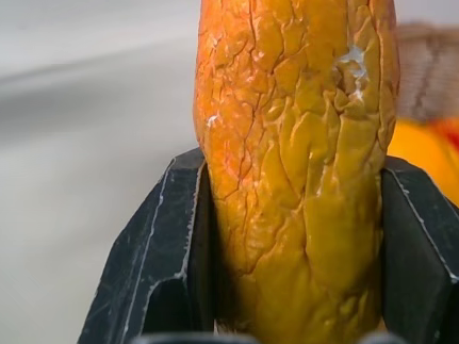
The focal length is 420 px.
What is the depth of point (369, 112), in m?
0.073
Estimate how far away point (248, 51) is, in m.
0.073
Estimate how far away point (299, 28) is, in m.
0.072
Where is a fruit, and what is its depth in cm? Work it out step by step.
Location: (292, 104)
Endpoints: (194, 113), (394, 126)
Size in the image = √((394 − 194)² + (126 − 113)²) = 200 px
Physical size ≈ 3.7 cm
Distance from the camera = focal length × physical size ÷ size in the image = 420 × 3.7 ÷ 200 = 7.8 cm
